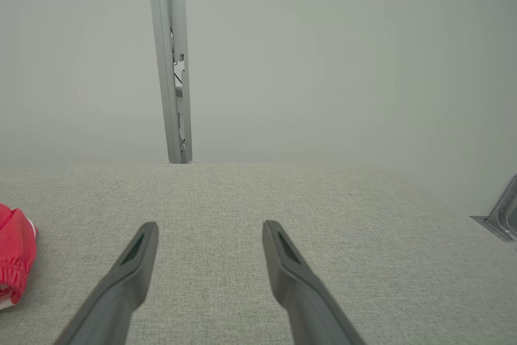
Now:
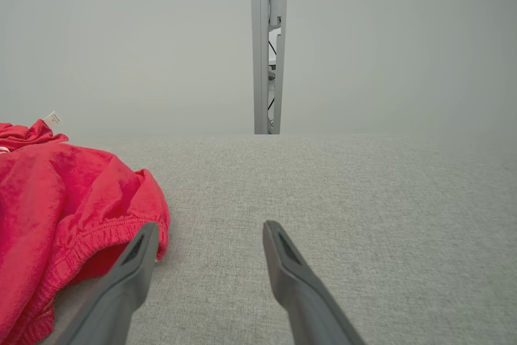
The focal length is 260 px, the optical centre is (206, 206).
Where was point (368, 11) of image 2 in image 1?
[257, 56]
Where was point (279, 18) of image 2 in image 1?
[182, 55]
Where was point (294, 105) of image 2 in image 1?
[202, 134]
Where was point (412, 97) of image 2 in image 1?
[299, 129]
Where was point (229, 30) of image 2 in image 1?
[136, 63]
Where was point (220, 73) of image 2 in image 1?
[130, 101]
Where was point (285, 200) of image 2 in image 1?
[161, 232]
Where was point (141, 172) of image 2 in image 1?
[14, 211]
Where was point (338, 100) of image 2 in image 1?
[239, 131]
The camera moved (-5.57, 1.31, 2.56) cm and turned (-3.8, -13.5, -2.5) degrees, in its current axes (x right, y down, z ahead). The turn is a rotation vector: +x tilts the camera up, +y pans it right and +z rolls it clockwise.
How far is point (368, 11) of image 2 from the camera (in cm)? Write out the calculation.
In image 1: (257, 56)
Lens distortion: too large to triangulate
Estimated depth ≈ 48.4 cm
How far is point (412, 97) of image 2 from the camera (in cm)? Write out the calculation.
In image 1: (299, 129)
Lens distortion: too large to triangulate
Estimated depth ≈ 54.8 cm
